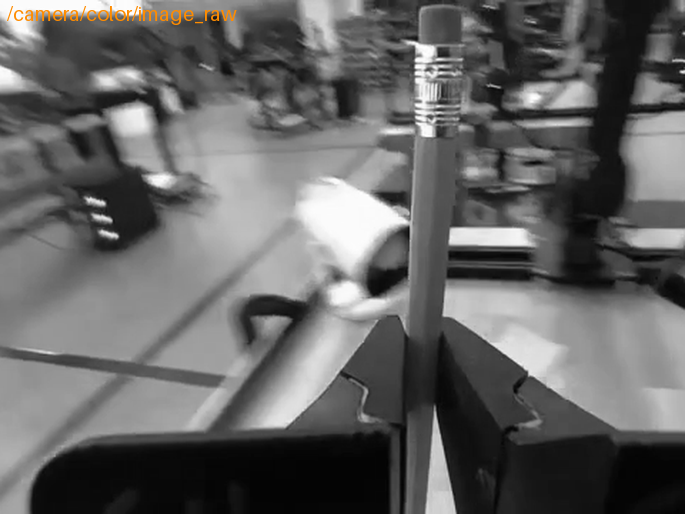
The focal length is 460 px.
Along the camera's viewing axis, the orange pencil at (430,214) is 0.08 m out.
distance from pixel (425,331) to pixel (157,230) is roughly 3.94 m
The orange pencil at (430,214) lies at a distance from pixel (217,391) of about 1.99 m.
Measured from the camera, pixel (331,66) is 5.81 m away.
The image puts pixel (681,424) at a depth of 0.39 m.
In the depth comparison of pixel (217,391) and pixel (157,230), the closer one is pixel (217,391).
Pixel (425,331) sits 0.09 m from the camera.
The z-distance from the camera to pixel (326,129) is 5.85 m.
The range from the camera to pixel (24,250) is 3.73 m.
